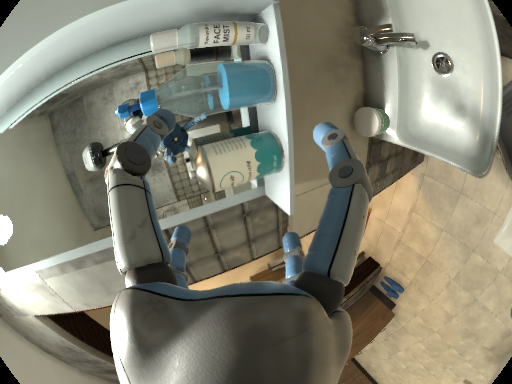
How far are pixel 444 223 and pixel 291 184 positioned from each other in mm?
1338

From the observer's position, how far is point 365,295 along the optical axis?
1419 mm

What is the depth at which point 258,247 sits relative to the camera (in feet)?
1.357

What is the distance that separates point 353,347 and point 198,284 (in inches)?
101.00

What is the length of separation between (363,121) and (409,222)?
1224 millimetres

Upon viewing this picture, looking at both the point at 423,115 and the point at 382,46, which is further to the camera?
the point at 423,115

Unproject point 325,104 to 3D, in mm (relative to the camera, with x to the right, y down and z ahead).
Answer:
(145, -183, 334)

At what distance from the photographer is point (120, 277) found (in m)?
0.285

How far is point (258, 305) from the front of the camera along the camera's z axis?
0.028 m

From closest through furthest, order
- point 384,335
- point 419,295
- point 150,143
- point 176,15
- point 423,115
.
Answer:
1. point 150,143
2. point 176,15
3. point 423,115
4. point 419,295
5. point 384,335

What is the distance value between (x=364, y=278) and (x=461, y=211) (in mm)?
1005

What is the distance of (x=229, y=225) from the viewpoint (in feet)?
1.151

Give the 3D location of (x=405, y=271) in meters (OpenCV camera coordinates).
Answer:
(1.300, 0.691, 1.113)

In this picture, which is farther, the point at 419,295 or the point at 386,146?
the point at 419,295

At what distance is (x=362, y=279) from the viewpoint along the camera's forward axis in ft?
4.288

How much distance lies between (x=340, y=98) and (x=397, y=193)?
1.187 metres

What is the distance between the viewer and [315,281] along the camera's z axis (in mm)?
44

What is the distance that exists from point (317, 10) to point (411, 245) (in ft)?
5.221

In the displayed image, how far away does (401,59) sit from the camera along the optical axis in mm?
249

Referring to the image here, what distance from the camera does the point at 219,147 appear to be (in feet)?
0.695

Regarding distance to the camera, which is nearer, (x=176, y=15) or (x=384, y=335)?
(x=176, y=15)

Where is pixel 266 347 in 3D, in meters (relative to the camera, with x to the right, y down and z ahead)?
(0.002, 0.026, 0.023)

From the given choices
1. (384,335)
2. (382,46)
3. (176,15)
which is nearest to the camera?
(176,15)
